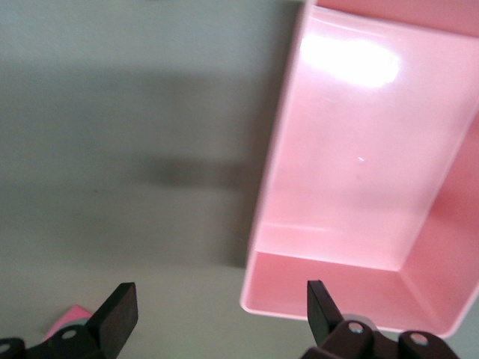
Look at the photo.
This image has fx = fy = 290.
Operator: Left/right offset of the pink tray at (368, 209) with respect to the end effector?
1) right 0.18 metres
2) left 0.18 metres
Robot: 1)
Operator: How much farther forward along the gripper's axis is the pink tray at (368, 209) than the fingertips?
1) 0.03 metres
2) 0.05 metres
3) 0.10 metres
4) 0.21 metres
Robot: 4)
